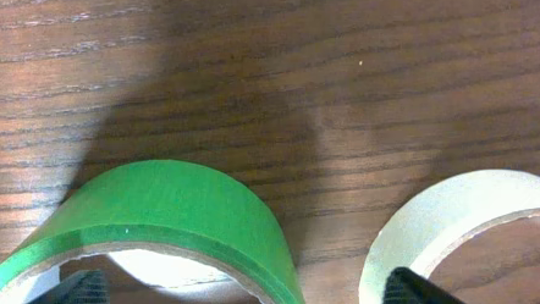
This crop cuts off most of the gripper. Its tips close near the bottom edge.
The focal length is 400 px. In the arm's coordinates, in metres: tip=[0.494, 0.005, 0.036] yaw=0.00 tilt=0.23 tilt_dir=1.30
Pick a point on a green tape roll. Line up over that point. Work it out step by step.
Green tape roll: at (166, 208)
Spot straight below the gripper: (242, 298)
Error right in the picture ≈ -0.018 m
Error up in the picture ≈ 0.021 m
Picture right, in the arm's axes = (cos(yaw), sin(yaw)) = (cos(0.00), sin(0.00)) = (1.000, 0.000)
Picture up, in the arm's axes = (-sin(yaw), cos(yaw)) = (0.000, 1.000)
Move = error right × picture right + error up × picture up = -0.018 × (1.000, 0.000) + 0.021 × (0.000, 1.000) = (-0.018, 0.021) m
Target = tip + move = (0.494, 0.005) + (-0.018, 0.021) = (0.476, 0.026) m
Distance to move = √((-0.018)² + 0.021²) = 0.028 m
Lined up to begin with (within 0.02 m)? 0.028 ≥ 0.02, so no
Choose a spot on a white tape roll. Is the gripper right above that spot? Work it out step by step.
White tape roll: at (484, 198)
Spot straight below the gripper: (242, 298)
Error right in the picture ≈ 0.078 m
Error up in the picture ≈ 0.014 m
Picture right, in the arm's axes = (cos(yaw), sin(yaw)) = (cos(0.00), sin(0.00)) = (1.000, 0.000)
Picture up, in the arm's axes = (-sin(yaw), cos(yaw)) = (0.000, 1.000)
Move = error right × picture right + error up × picture up = 0.078 × (1.000, 0.000) + 0.014 × (0.000, 1.000) = (0.078, 0.014) m
Target = tip + move = (0.494, 0.005) + (0.078, 0.014) = (0.572, 0.019) m
Distance to move = √(0.078² + 0.014²) = 0.079 m
Lined up (within 0.02 m)? 0.079 ≥ 0.02, so no
